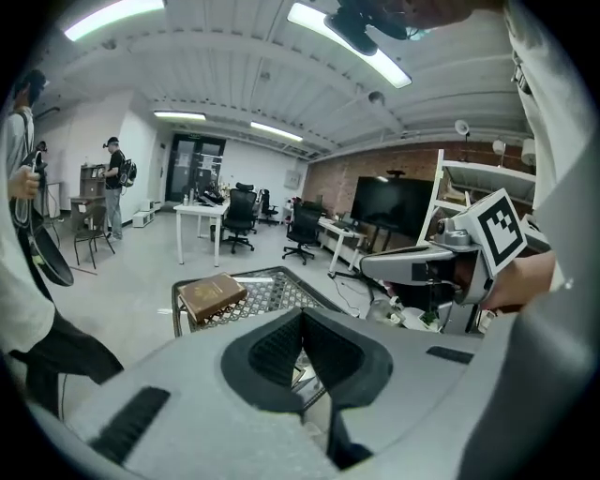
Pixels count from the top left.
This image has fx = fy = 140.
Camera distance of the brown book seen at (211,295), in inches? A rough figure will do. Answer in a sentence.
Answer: The depth of the brown book seen at (211,295) is 17 inches.
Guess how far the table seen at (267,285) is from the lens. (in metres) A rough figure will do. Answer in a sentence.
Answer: From where the picture was taken, the table seen at (267,285) is about 0.68 metres away.
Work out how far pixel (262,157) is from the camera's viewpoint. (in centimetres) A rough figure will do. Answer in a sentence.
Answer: Relative to the camera, pixel (262,157) sits at a depth of 452 centimetres.
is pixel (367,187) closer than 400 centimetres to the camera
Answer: Yes.
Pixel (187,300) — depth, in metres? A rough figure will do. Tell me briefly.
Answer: Pixel (187,300) has a depth from the camera of 0.38 metres.
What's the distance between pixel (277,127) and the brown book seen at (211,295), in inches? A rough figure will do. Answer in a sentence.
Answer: A straight line from pixel (277,127) to the brown book seen at (211,295) would be 150 inches long.
